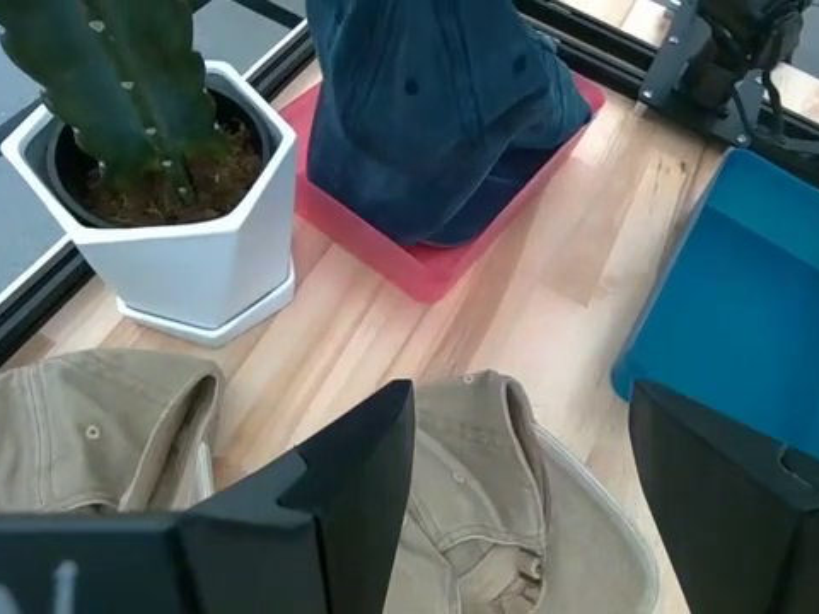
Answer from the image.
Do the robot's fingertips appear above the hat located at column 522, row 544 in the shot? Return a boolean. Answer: True
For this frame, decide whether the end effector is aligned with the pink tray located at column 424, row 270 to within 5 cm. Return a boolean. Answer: False
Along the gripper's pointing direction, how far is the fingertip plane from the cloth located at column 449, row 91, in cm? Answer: 23.3
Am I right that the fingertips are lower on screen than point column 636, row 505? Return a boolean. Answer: False
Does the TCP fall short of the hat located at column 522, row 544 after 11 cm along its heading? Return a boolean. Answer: True
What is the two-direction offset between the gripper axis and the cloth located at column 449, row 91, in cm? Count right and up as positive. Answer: (-2.5, 6.6)
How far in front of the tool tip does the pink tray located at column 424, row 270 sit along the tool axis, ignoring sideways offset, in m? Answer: 0.282
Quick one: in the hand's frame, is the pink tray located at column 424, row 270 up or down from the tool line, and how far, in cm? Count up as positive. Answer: -5.0
